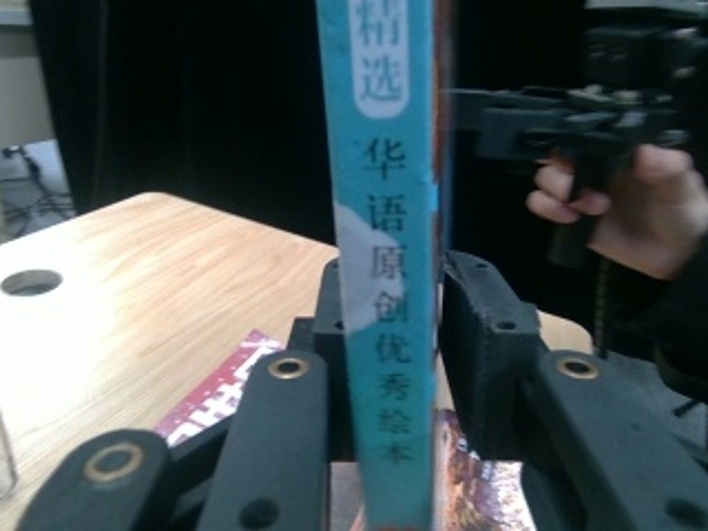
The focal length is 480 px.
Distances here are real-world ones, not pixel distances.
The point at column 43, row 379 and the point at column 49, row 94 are 121.0 centimeters apart.
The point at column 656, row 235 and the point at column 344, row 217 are 31.9 centimeters apart.
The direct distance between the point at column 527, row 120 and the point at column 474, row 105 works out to 7.0 centimeters.
